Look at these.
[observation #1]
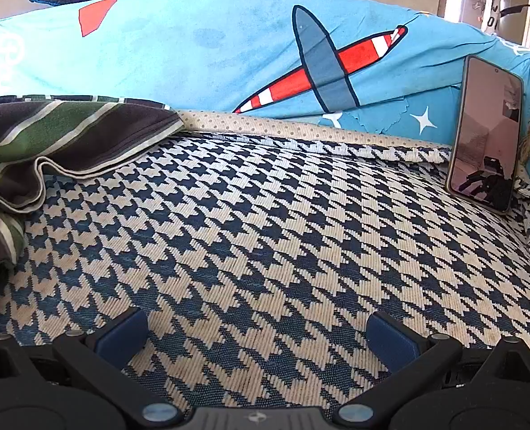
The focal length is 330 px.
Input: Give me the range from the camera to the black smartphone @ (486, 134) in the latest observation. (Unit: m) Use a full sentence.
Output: The black smartphone @ (486, 134) in the latest observation is at a depth of 0.278 metres.
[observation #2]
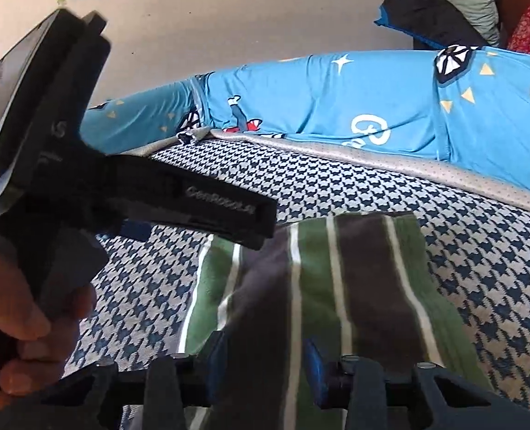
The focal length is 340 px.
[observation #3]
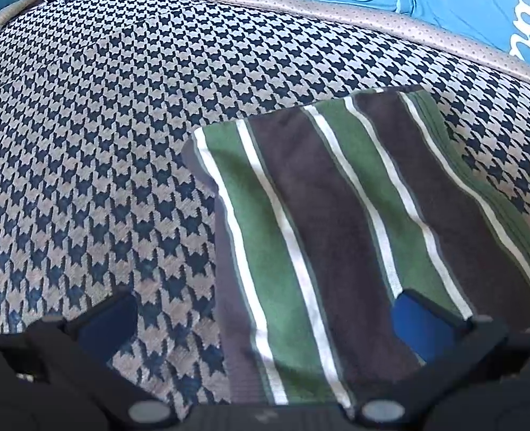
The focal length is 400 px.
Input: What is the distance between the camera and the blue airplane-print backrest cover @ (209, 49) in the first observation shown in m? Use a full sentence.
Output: The z-distance from the camera to the blue airplane-print backrest cover @ (209, 49) in the first observation shown is 0.338 metres.
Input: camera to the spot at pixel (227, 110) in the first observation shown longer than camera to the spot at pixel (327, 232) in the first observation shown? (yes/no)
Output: yes
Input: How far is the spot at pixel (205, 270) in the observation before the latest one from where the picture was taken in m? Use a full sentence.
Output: Along the camera's viewing axis, the spot at pixel (205, 270) in the observation before the latest one is 0.254 metres out.
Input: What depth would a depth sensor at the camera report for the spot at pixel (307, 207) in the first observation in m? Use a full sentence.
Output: Relative to the camera, the spot at pixel (307, 207) in the first observation sits at a depth of 0.229 metres.
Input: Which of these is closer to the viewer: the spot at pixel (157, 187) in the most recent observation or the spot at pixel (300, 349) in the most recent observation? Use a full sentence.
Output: When the spot at pixel (157, 187) in the most recent observation and the spot at pixel (300, 349) in the most recent observation are compared by distance to the camera, the closer is the spot at pixel (300, 349) in the most recent observation.
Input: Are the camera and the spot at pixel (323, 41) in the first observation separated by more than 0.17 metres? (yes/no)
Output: yes
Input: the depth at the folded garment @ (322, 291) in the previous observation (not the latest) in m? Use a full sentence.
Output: The z-distance from the camera to the folded garment @ (322, 291) in the previous observation (not the latest) is 0.215 metres.
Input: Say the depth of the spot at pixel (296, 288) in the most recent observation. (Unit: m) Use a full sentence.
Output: From where the picture was taken, the spot at pixel (296, 288) in the most recent observation is about 0.196 metres away.
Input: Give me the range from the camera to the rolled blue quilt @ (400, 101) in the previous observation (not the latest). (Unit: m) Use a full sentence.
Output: The estimated depth of the rolled blue quilt @ (400, 101) in the previous observation (not the latest) from the camera is 0.465 metres.
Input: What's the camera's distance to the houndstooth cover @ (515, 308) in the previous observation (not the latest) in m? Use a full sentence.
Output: The range from the camera to the houndstooth cover @ (515, 308) in the previous observation (not the latest) is 0.198 metres.
